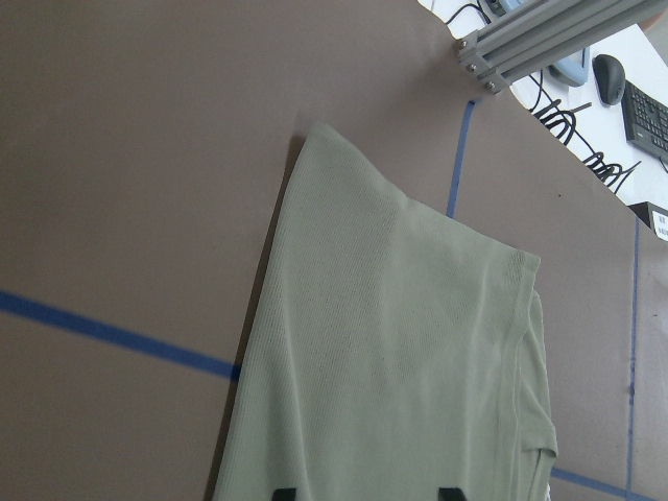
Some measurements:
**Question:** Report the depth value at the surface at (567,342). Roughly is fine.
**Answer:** Around 57 cm

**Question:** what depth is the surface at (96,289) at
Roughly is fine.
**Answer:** Around 27 cm

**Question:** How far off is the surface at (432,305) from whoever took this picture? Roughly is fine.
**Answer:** Around 43 cm

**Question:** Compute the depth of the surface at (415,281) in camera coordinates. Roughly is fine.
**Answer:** Around 42 cm

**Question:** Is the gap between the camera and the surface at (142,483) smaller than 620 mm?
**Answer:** Yes

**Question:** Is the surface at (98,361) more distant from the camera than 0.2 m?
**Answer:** Yes

